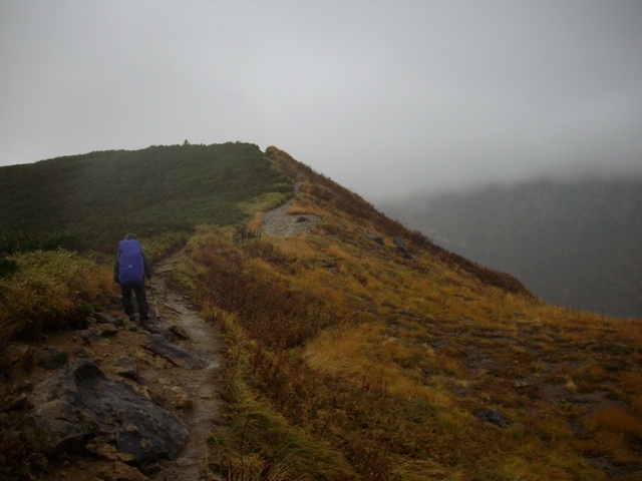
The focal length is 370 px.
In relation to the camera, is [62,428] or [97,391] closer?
[62,428]

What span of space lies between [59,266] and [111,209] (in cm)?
2284

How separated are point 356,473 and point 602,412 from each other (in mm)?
6515

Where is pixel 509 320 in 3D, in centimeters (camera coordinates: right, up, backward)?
(753, -319, -1467)

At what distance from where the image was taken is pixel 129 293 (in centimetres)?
798

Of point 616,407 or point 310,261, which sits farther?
point 310,261

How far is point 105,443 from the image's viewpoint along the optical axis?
3.79 metres

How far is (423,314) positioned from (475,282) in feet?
34.2

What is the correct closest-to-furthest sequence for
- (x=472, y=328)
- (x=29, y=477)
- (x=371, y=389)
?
(x=29, y=477), (x=371, y=389), (x=472, y=328)

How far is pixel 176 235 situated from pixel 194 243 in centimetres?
225

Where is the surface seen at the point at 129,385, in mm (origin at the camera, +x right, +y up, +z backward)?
(-2577, -1955, -4941)

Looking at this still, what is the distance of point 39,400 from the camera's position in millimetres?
3869

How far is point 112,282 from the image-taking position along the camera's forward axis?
29.8 ft

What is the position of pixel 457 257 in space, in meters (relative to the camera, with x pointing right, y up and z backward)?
(10.56, -1.28, -28.25)

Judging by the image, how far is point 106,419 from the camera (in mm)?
4078

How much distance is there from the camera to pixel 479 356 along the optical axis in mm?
11023

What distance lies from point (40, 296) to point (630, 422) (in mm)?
10988

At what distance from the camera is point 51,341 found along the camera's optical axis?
541 centimetres

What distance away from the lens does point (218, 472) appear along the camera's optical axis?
3.79 metres

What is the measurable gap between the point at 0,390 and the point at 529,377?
10865 millimetres

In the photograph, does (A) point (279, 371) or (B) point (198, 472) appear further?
(A) point (279, 371)

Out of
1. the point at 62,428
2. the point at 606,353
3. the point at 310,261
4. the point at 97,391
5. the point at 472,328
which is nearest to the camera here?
the point at 62,428

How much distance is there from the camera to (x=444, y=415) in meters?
6.73
